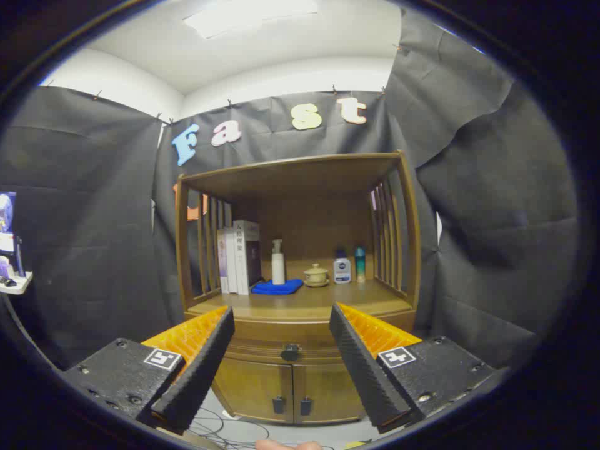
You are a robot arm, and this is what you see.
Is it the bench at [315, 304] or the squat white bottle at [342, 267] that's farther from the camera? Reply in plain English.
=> I think the squat white bottle.
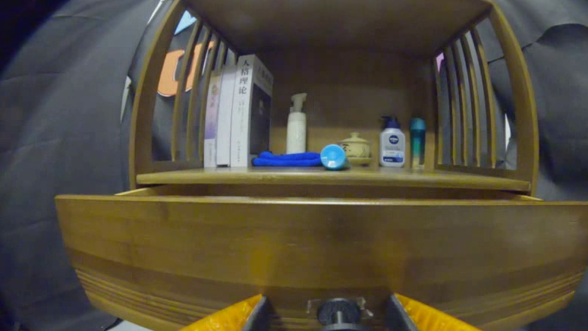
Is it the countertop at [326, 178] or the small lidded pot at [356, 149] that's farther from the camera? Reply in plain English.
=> I think the small lidded pot.
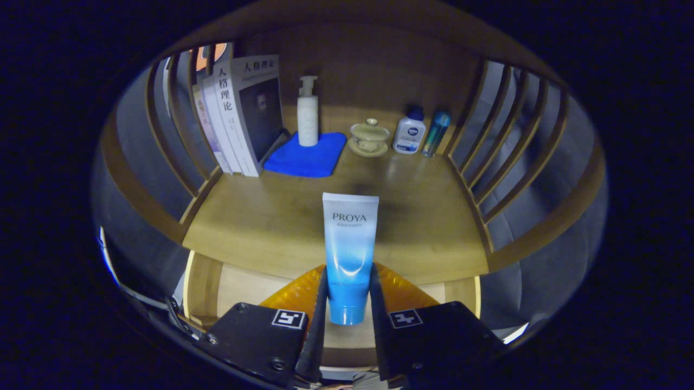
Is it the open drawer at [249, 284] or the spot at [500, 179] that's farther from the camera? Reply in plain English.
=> I think the open drawer at [249, 284].
